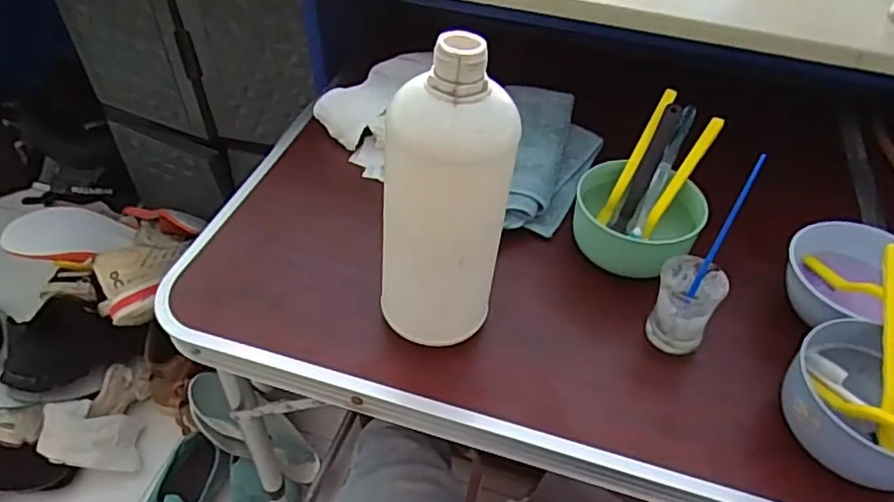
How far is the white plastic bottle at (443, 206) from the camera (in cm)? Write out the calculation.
Endpoints: (457, 30), (445, 346)
True span ~ 21.4 cm
Span in pixels = sqrt((457 - 445)**2 + (346 - 30)**2) = 316 px
Focal length ~ 620 px
Depth = focal length * true span / span in pixels = 620 * 21.4 / 316 = 42.0 cm
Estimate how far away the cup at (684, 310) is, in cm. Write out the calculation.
Endpoints: (704, 259), (659, 349)
True span ~ 8.0 cm
Span in pixels = sqrt((704 - 659)**2 + (349 - 259)**2) = 101 px
Depth = focal length * true span / span in pixels = 620 * 8.0 / 101 = 49.1 cm
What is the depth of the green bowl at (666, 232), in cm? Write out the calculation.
Endpoints: (572, 219), (708, 219)
True span ~ 12.0 cm
Span in pixels = 708 - 572 = 136 px
Depth = focal length * true span / span in pixels = 620 * 12.0 / 136 = 54.7 cm
